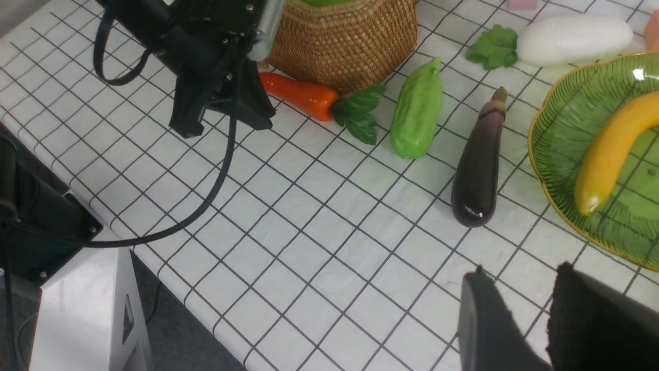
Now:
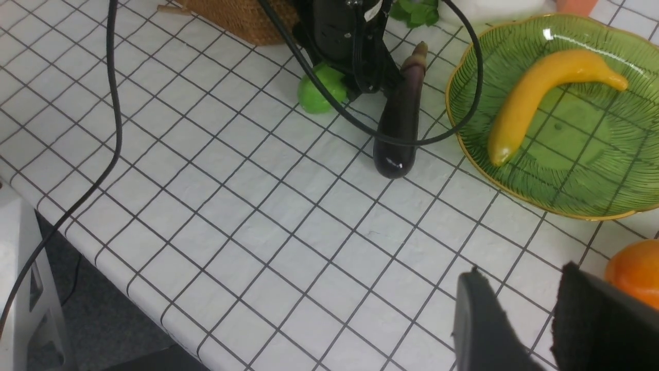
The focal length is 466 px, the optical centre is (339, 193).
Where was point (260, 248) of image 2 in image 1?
[337, 295]
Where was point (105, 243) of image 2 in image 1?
[192, 286]
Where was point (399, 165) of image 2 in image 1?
[479, 214]
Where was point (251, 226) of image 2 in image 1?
[328, 273]
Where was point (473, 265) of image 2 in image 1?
hidden
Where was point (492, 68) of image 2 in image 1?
[577, 110]
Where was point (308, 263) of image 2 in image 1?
[385, 313]
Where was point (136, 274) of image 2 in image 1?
[220, 317]
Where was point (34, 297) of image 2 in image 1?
[126, 330]
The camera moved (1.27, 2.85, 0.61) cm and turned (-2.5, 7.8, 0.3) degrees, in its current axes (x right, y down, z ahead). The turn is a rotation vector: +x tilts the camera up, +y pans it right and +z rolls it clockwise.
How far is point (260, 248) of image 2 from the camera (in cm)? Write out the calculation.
Match in image 1: (337, 295)
Lens distortion: small
Without the rotation = (337, 295) rotated by (2.5, -7.8, -0.3) degrees = (274, 275)
Disparity in y = 275 - 248 = 27 px
Pixels from centre = 275 - 193 = 82 px
Depth = (focal length * move down - pixels from centre * move ahead) / disparity = (466 * 2.85 - 82 * 0.61) / 27 = (1328.1 - 50.02) / 27 = 1278.08 / 27 = 47.3 cm
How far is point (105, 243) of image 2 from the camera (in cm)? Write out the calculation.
Match in image 1: (192, 286)
Lens distortion: small
Without the rotation = (192, 286) rotated by (2.5, -7.8, -0.3) degrees = (121, 270)
Disparity in y = 270 - 243 = 27 px
Pixels from centre = 270 - 193 = 77 px
Depth = (focal length * move down - pixels from centre * move ahead) / disparity = (466 * 2.85 - 77 * 0.61) / 27 = (1328.1 - 46.97) / 27 = 1281.13 / 27 = 47.4 cm
